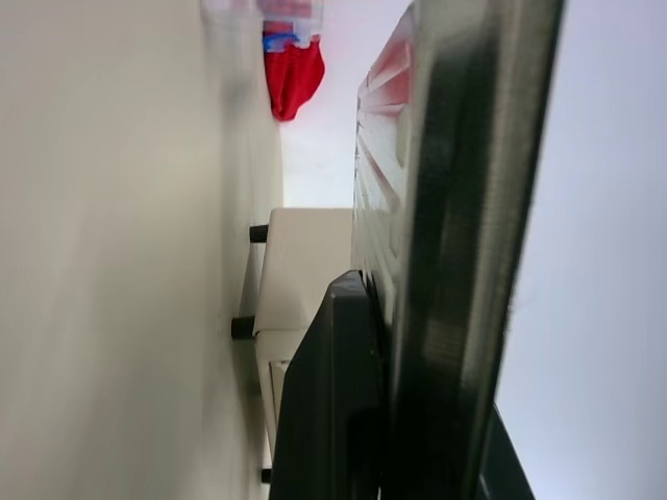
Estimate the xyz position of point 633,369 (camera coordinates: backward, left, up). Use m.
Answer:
(-0.769, -0.570, -0.224)

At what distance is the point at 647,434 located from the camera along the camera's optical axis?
0.801 m

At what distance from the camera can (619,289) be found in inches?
29.19

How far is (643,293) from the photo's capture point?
0.744 m

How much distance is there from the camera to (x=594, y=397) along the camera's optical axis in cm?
77.9

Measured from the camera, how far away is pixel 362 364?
0.061m

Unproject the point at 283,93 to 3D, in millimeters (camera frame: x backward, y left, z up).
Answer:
(-541, 65, 210)

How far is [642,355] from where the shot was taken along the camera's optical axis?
764 millimetres

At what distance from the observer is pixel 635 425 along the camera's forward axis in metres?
0.795

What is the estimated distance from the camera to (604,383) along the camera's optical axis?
773 mm

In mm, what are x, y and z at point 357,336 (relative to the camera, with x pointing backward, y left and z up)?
(-65, -4, -14)

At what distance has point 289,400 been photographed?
0.201 ft
